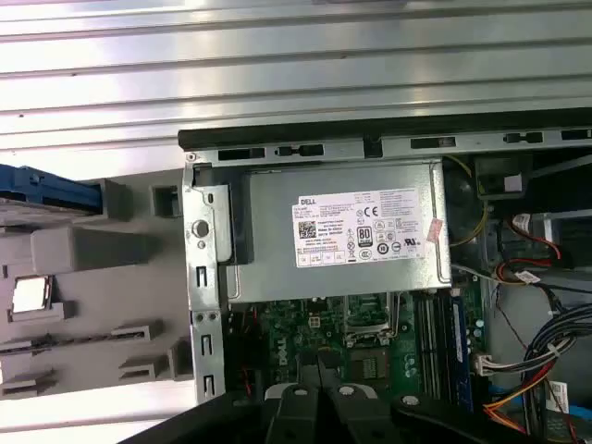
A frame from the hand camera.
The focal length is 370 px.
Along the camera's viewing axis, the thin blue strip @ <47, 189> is 25.9 centimeters out.
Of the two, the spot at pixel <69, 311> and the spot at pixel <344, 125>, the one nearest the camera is the spot at pixel <344, 125>.
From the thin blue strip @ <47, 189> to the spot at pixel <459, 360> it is 37.3 centimeters.
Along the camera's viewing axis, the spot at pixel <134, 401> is 36.9 centimeters out.
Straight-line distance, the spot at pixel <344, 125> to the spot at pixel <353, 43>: 22.9 centimeters.
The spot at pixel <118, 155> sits 37.9 centimeters from the camera.
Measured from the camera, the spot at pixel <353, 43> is 39.0 centimeters away.
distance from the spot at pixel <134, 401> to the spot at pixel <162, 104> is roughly 30.7 centimeters
